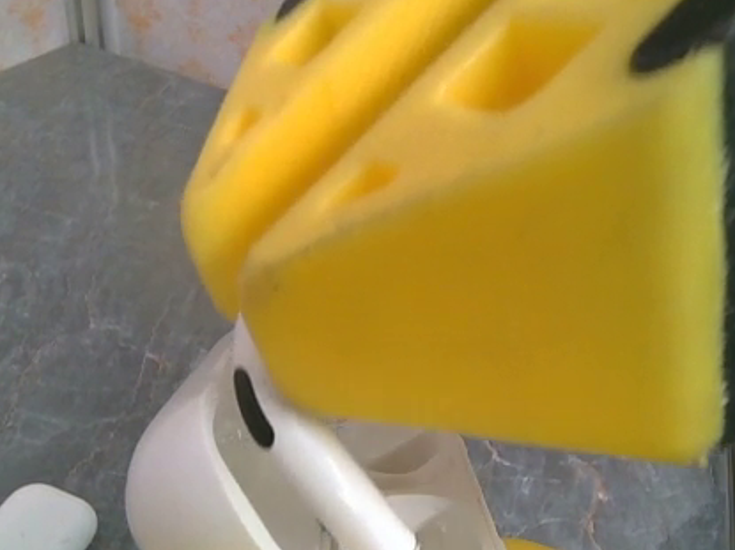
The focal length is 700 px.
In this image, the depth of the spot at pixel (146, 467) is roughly 0.061 m.
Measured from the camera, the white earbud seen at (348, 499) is 0.062 m away.
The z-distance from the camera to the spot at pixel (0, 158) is 0.583 m.
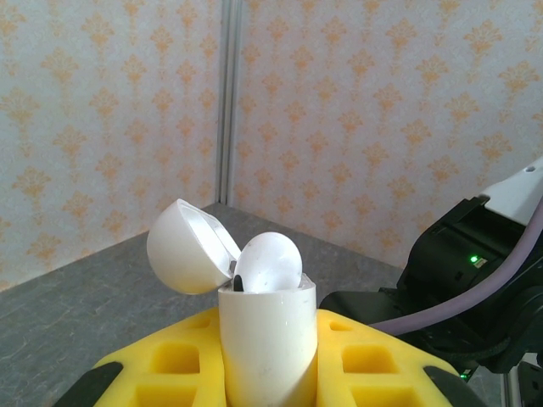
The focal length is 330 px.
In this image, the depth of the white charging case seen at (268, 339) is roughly 0.062 m.
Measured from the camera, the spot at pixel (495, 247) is 0.204 m away.
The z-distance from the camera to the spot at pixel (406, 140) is 0.701 m.
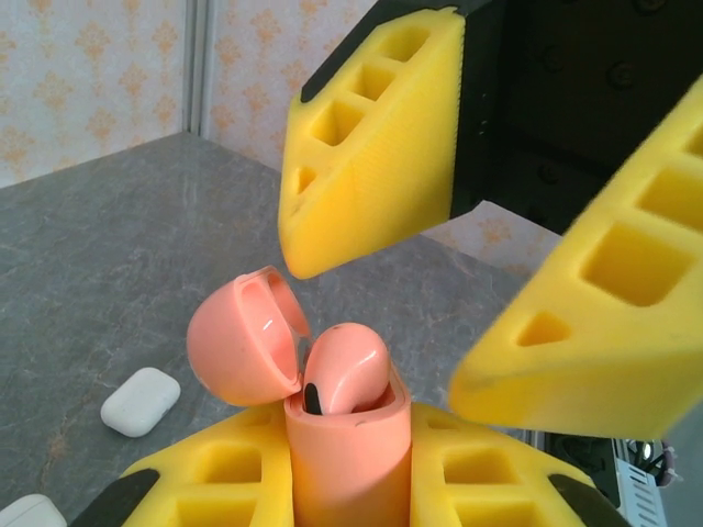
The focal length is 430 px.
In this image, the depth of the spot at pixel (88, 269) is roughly 0.482 m.
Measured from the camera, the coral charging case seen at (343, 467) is 0.063 m away.
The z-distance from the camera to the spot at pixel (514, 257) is 0.755 m.
